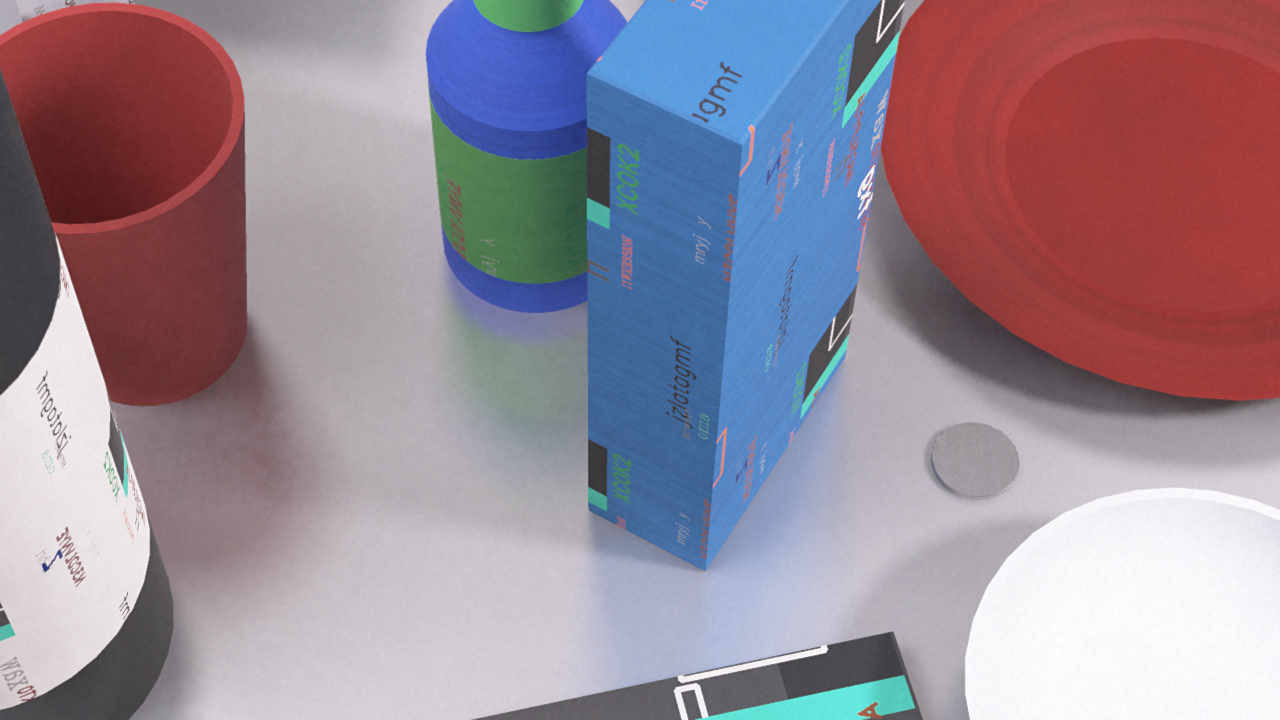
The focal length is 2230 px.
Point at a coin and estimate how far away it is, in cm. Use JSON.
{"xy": [975, 461], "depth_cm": 63.3}
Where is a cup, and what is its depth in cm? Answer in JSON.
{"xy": [128, 152], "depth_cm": 63.5}
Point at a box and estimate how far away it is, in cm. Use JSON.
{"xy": [723, 246], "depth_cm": 49.2}
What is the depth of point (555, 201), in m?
0.619
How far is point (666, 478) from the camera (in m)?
0.585
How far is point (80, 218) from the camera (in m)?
0.644
